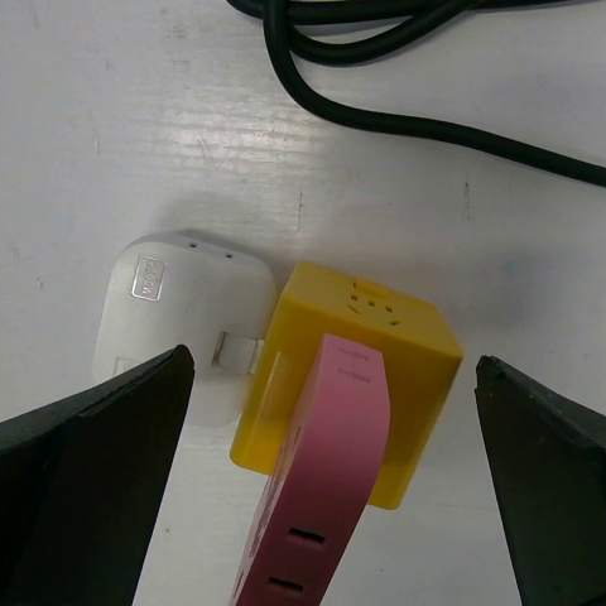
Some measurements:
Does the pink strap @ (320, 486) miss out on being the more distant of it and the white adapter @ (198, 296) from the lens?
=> Yes.
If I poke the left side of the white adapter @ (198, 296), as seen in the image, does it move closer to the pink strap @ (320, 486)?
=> Yes.
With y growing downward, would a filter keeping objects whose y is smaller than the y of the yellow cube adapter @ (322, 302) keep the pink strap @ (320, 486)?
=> No.
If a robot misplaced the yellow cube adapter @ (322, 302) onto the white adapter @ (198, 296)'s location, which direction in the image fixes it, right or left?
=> Right.
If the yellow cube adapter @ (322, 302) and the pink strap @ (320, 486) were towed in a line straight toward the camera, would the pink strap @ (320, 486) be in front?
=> Yes.
